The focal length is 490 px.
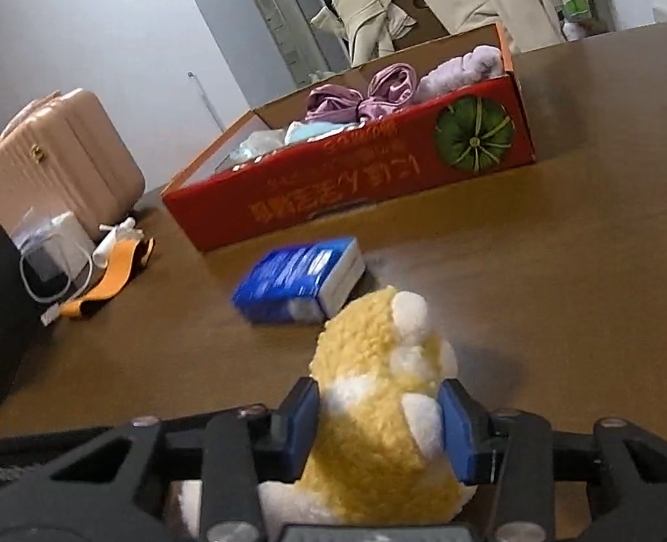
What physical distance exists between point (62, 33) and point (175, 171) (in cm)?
134.3

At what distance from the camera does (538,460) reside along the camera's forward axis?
75 millimetres

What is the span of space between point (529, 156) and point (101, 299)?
1.539 ft

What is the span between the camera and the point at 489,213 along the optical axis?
1.016ft

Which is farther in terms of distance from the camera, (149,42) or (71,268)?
(149,42)

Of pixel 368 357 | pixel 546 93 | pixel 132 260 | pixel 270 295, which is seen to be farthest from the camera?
pixel 132 260

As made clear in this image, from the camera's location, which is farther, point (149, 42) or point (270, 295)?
point (149, 42)

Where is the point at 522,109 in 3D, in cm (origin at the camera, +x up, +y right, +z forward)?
(11.4, 13.0, 31.1)

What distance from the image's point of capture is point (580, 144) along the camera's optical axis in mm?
326

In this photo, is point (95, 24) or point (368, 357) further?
point (95, 24)

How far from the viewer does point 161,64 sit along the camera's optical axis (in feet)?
9.089

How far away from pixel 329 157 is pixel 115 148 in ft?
1.712

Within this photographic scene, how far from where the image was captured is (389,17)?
3.431 feet

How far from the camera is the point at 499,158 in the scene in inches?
13.23

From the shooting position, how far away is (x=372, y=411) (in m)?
0.126

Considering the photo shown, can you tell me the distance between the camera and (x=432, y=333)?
153 mm

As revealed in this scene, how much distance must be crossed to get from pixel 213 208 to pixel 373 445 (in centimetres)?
34.9

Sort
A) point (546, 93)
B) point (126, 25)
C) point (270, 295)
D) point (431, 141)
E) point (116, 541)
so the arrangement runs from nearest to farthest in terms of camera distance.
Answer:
point (116, 541)
point (270, 295)
point (431, 141)
point (546, 93)
point (126, 25)

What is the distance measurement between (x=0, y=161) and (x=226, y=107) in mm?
2411

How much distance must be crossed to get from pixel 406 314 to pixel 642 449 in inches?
3.44

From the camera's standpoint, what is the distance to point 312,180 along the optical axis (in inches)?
15.34

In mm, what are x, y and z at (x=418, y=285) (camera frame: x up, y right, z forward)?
(-9, 49, 282)

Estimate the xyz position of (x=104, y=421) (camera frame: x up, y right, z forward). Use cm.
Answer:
(-10.9, -17.1, 32.2)
